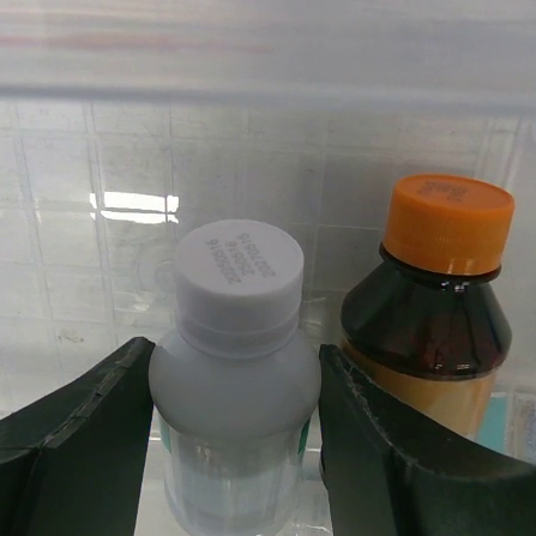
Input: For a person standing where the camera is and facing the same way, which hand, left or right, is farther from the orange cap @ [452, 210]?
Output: Left
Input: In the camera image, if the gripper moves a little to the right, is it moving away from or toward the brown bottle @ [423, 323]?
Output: Toward
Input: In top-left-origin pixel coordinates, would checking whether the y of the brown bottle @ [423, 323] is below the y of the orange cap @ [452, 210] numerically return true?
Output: No
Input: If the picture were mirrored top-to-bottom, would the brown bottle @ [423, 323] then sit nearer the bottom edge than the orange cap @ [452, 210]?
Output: No
